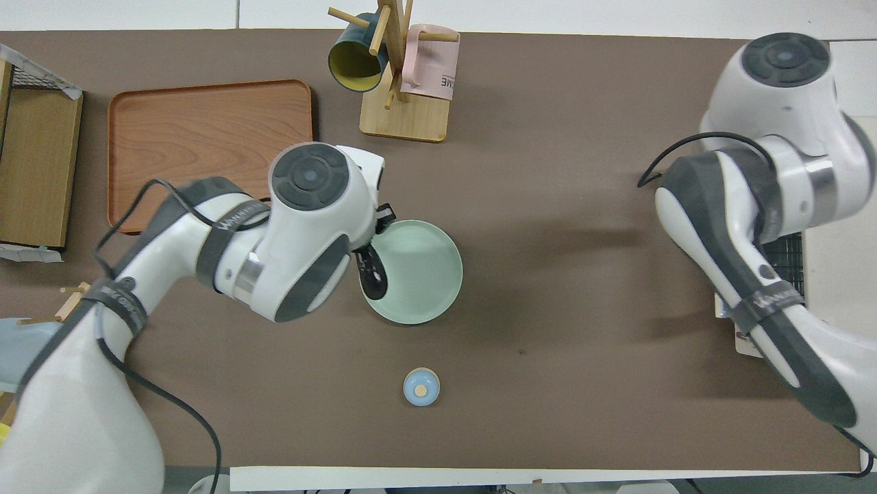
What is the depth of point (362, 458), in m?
0.817
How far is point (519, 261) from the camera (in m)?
0.851
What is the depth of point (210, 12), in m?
0.889
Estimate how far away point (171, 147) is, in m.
0.862
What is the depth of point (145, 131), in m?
0.873
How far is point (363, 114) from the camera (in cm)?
86.9
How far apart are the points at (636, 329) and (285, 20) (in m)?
0.872
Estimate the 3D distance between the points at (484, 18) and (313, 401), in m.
0.777
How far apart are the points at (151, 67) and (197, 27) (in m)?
0.115
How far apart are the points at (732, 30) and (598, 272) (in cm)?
53.2
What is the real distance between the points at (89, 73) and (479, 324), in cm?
87.1
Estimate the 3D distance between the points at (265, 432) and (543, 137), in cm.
73.1
